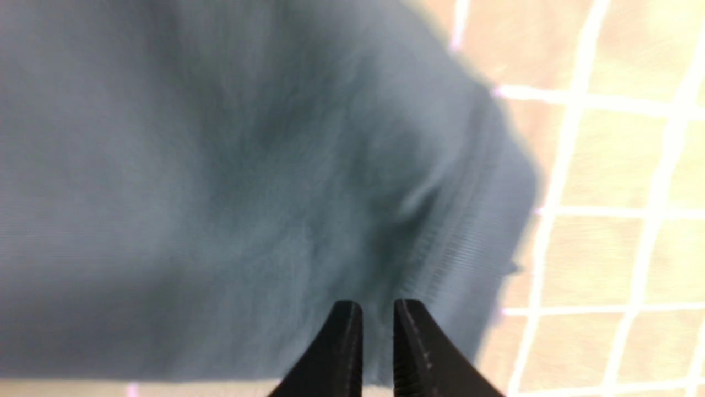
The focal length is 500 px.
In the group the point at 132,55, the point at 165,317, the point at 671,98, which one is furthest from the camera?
the point at 671,98

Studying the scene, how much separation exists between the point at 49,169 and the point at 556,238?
0.172m

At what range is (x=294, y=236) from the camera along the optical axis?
171mm

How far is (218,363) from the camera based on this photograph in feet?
0.550

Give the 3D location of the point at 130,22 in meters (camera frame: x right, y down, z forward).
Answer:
(-0.062, -0.049, 0.133)

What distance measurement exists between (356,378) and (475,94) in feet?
0.366

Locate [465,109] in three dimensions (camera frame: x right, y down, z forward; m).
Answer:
(0.035, -0.034, 0.171)

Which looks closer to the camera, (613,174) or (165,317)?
(165,317)

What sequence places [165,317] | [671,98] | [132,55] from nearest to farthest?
[132,55] < [165,317] < [671,98]

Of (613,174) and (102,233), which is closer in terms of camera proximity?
(102,233)

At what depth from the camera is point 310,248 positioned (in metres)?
0.173

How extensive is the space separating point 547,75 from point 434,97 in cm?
4.2

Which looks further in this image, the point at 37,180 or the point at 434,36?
the point at 434,36

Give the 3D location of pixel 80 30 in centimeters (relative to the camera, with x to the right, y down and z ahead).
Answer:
(-7.3, -4.6, 13.0)

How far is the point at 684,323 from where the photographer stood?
0.734 feet

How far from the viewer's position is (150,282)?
0.158 m

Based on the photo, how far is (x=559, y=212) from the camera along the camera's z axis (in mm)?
191

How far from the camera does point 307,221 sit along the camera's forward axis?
0.171 metres

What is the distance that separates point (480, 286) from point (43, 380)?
0.144 metres

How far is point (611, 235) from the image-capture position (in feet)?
0.659

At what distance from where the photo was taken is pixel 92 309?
0.152 metres

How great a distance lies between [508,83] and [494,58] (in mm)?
10

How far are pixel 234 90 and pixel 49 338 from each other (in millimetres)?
91
